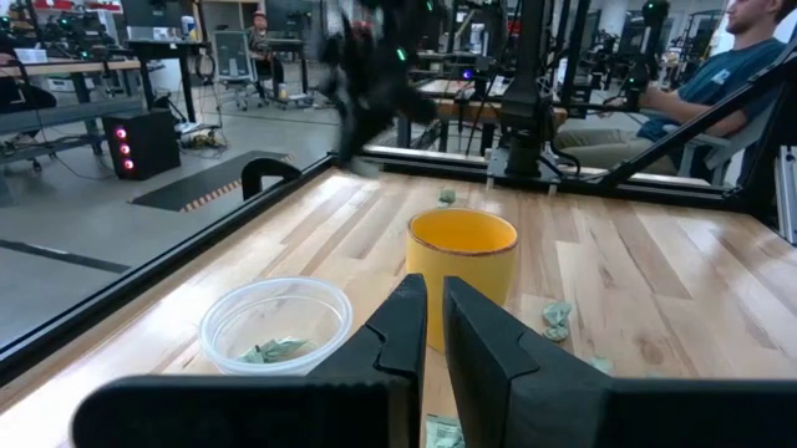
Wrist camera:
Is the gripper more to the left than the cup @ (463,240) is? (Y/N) Y
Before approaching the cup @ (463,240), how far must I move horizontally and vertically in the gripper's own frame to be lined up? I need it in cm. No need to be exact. 4 to the right and 7 down
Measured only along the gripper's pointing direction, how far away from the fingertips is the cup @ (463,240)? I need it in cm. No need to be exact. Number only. 23
